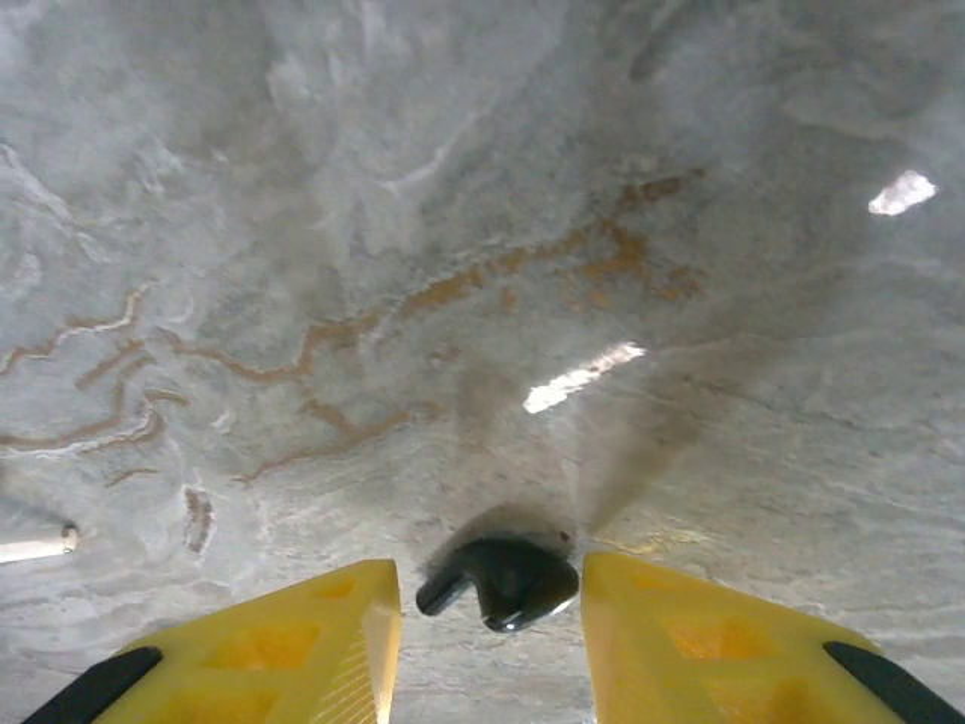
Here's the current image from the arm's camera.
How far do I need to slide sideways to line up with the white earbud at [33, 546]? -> left 10.3 cm
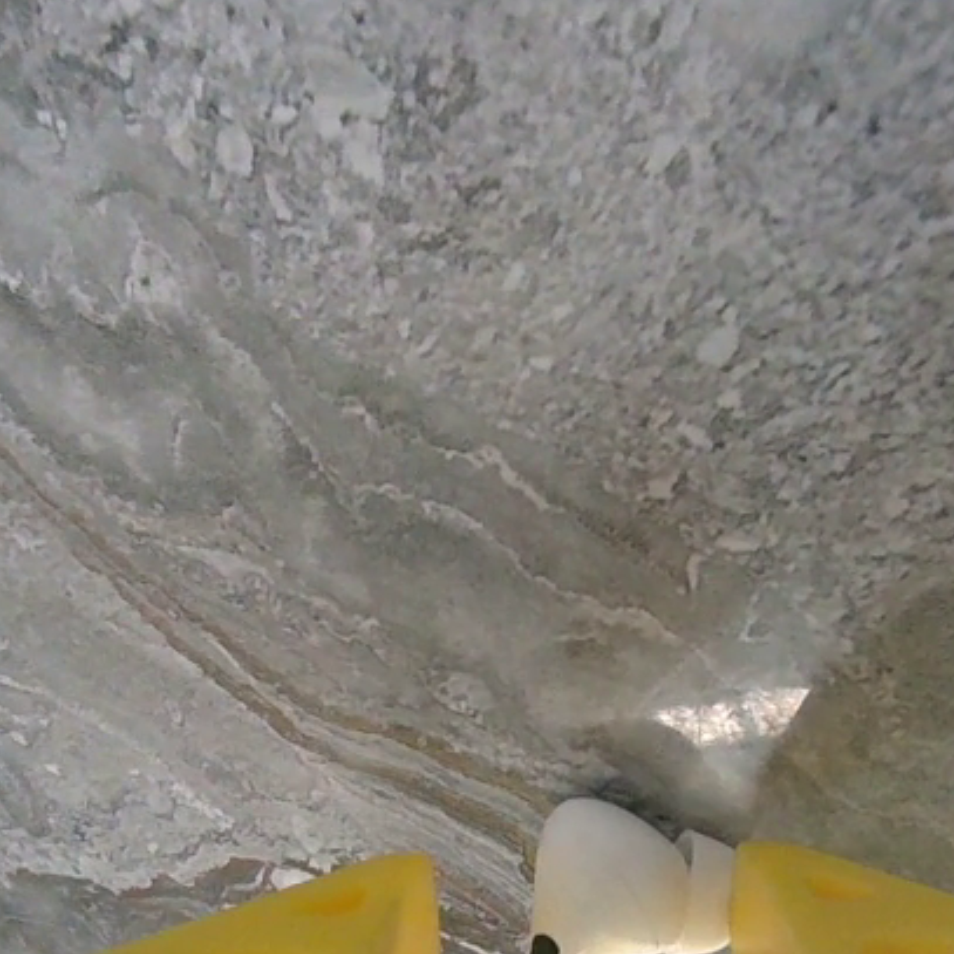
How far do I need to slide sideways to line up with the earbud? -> right 0.2 cm
